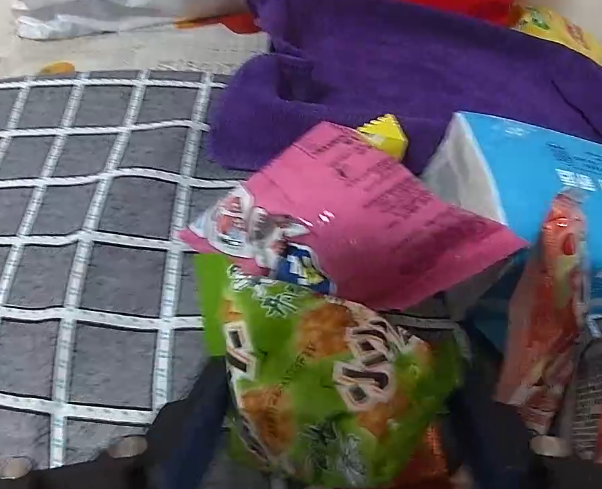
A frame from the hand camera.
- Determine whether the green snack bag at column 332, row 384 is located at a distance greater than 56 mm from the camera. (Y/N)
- Y.
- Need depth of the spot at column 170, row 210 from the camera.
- 192 mm.
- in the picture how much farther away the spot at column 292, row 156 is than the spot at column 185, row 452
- 64 mm.
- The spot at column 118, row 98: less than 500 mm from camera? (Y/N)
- Y.
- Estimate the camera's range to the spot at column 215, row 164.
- 212 mm.
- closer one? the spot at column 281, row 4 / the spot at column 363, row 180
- The spot at column 363, row 180.
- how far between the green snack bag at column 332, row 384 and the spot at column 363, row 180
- 65 mm.
